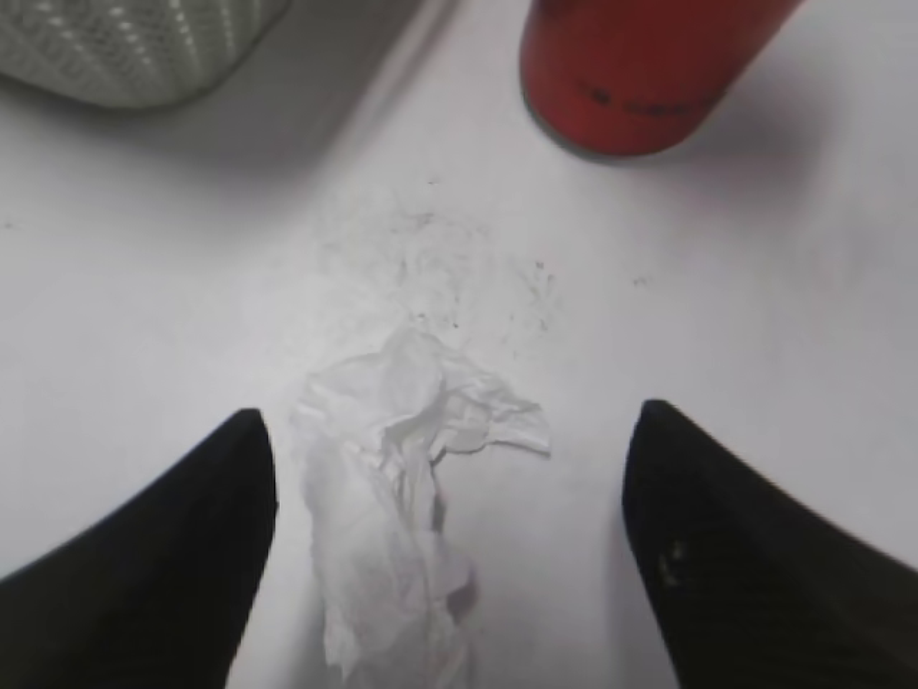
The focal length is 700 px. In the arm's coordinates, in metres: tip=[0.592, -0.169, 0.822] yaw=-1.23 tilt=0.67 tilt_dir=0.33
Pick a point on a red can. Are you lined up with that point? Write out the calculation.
Red can: at (647, 73)
Spot straight below the gripper: (450, 473)
Gap right in the image ≈ 0.041 m
Gap up in the image ≈ 0.079 m
Image right, in the arm's axes = (cos(yaw), sin(yaw)) = (cos(-1.23), sin(-1.23)) = (0.334, -0.942)
Image up, in the arm's axes = (-sin(yaw), cos(yaw)) = (0.942, 0.334)
Move = gap right · image right + gap up · image up = 0.041 · (0.334, -0.942) + 0.079 · (0.942, 0.334) = (0.088, -0.012) m
New position = tip + move = (0.592, -0.169) + (0.088, -0.012) = (0.680, -0.181) m
Length of the move = √(0.088² + (-0.012)²) = 0.089 m
Lined up (within 0.02 m)? 0.089 ≥ 0.02, so no
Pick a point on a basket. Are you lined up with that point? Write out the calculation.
Basket: at (128, 50)
Spot straight below the gripper: (450, 473)
Gap right in the image ≈ -0.063 m
Gap up in the image ≈ 0.081 m
Image right, in the arm's axes = (cos(yaw), sin(yaw)) = (cos(-1.23), sin(-1.23)) = (0.334, -0.942)
Image up, in the arm's axes = (-sin(yaw), cos(yaw)) = (0.942, 0.334)
Move = gap right · image right + gap up · image up = -0.063 · (0.334, -0.942) + 0.081 · (0.942, 0.334) = (0.055, 0.086) m
New position = tip + move = (0.592, -0.169) + (0.055, 0.086) = (0.647, -0.083) m
Length of the move = √(0.055² + 0.086²) = 0.102 m
Lined up (within 0.02 m)? 0.102 ≥ 0.02, so no
